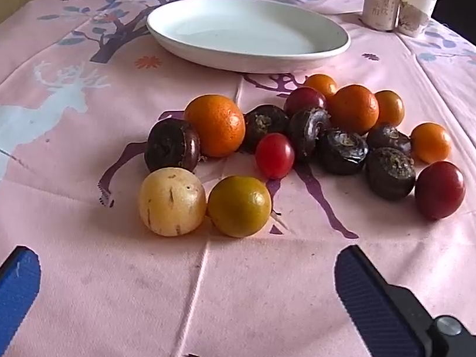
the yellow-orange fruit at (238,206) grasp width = 3.7 centimeters
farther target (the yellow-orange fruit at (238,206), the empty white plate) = the empty white plate
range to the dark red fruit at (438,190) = 20.1 centimeters
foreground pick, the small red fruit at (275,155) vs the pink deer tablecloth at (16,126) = the small red fruit
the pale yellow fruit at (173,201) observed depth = 19.9 centimeters
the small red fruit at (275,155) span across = 2.9 centimeters
